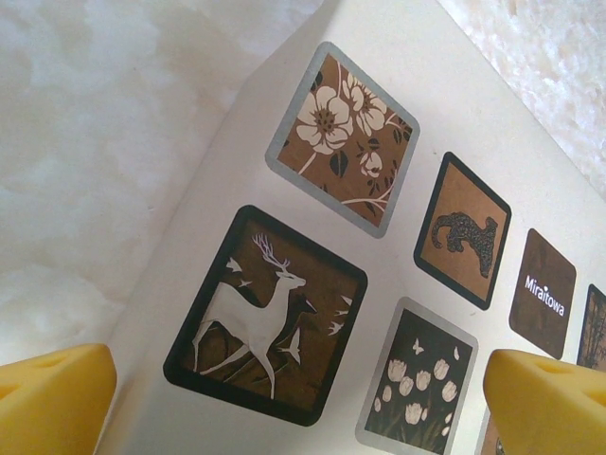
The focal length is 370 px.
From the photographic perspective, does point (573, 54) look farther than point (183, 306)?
Yes

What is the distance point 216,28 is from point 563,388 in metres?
0.180

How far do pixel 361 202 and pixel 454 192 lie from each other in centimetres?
3.8

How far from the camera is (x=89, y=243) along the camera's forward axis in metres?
0.139

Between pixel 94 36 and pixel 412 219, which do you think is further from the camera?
pixel 94 36

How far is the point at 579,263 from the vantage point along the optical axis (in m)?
0.155

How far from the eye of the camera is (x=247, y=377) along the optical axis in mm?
79

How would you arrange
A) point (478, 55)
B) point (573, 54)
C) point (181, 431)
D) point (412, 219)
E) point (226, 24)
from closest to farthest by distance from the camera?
point (181, 431) → point (412, 219) → point (478, 55) → point (226, 24) → point (573, 54)

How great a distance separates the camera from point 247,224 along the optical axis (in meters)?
0.081

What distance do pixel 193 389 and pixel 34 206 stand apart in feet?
0.331

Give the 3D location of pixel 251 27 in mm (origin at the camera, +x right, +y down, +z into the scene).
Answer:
(-22, -98, 179)

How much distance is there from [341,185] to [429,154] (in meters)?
0.035

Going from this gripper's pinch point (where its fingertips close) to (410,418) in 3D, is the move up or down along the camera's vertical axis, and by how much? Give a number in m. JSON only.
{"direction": "down", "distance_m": 0.017}

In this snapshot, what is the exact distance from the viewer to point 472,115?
0.123 m

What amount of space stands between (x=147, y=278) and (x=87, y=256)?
26mm

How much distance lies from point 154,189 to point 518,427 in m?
0.142

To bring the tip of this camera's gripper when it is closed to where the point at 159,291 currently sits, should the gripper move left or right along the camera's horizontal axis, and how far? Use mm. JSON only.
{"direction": "left", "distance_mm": 39}

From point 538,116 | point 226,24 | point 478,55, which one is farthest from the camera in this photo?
point 538,116

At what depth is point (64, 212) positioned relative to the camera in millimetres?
135

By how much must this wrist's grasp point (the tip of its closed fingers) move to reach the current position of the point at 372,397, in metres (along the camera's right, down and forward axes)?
(0.019, 0.009, 0.001)

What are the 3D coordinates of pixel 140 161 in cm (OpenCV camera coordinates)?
(-6.3, -2.8, 14.9)

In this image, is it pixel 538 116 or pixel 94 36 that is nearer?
pixel 94 36

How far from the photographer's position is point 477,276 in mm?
119

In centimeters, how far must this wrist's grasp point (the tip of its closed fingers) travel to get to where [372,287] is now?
2.7

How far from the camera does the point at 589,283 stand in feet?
0.522

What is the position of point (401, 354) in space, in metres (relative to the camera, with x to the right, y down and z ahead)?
(0.028, 0.034, 0.101)

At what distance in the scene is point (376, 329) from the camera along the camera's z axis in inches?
3.81
